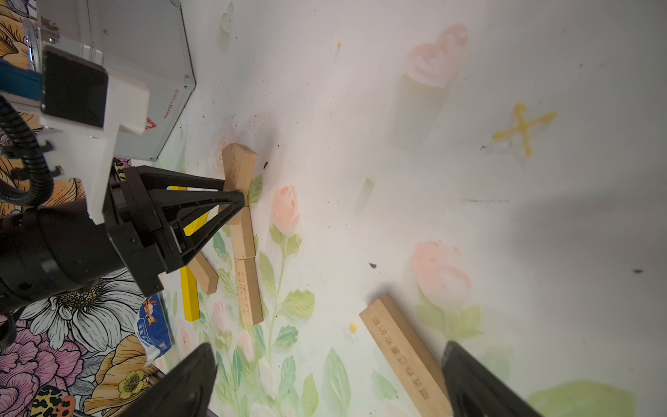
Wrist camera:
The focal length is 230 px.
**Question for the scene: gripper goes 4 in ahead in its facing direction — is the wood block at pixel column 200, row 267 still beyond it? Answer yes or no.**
Yes.

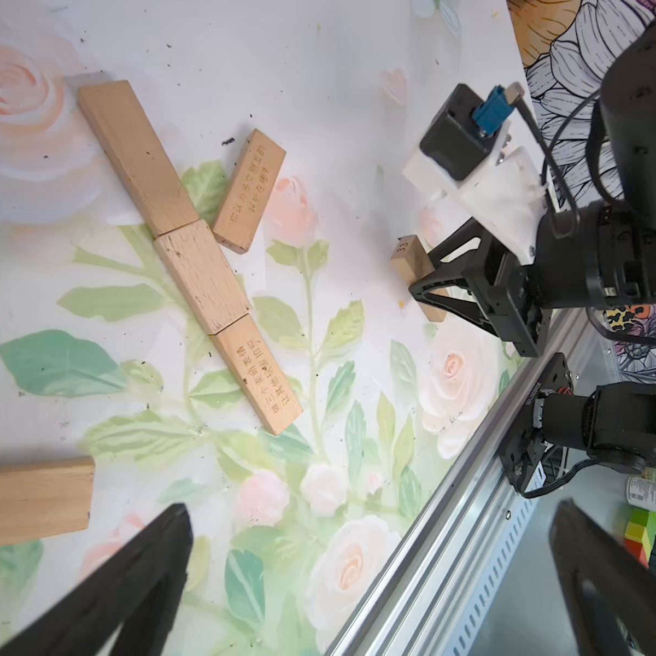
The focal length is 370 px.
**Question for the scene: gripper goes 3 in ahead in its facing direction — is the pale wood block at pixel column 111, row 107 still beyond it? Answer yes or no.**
Yes.

